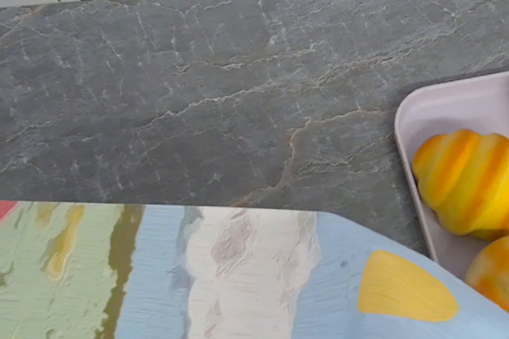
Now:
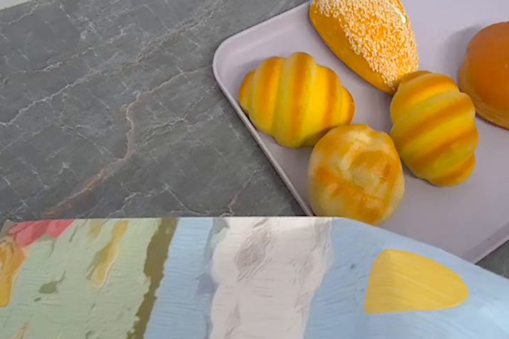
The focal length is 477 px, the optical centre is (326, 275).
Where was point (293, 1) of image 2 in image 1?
[503, 61]
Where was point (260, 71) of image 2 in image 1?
[448, 141]
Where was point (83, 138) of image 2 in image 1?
[241, 153]
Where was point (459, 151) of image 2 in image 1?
out of view
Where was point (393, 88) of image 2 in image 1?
out of view
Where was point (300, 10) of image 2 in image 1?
out of view
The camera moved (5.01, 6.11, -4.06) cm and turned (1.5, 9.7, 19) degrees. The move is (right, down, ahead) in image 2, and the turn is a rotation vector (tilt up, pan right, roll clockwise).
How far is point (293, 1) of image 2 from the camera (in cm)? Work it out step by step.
In image 1: (503, 61)
Lens distortion: small, but non-square pixels can throw off triangulation
Depth by eye ≈ 45.4 cm
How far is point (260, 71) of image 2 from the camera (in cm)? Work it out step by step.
In image 1: (448, 141)
Lens distortion: small, but non-square pixels can throw off triangulation
Depth by eye ≈ 37.6 cm
